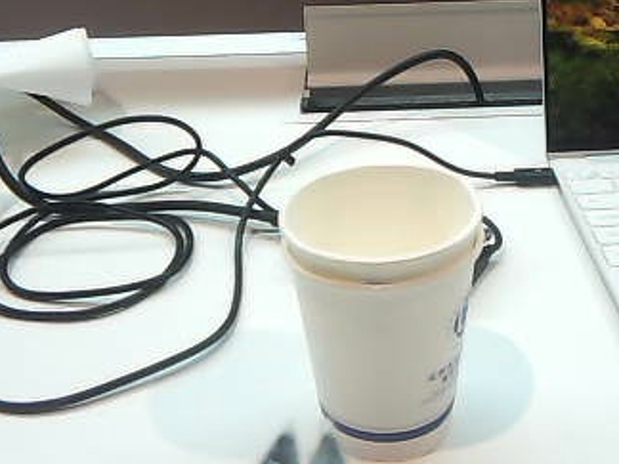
How wide is the paper cup, so I know how far to open the claw? Answer: Roughly 6.1 centimeters
So how far away from us is the paper cup in this picture? Answer: Roughly 28.7 centimeters
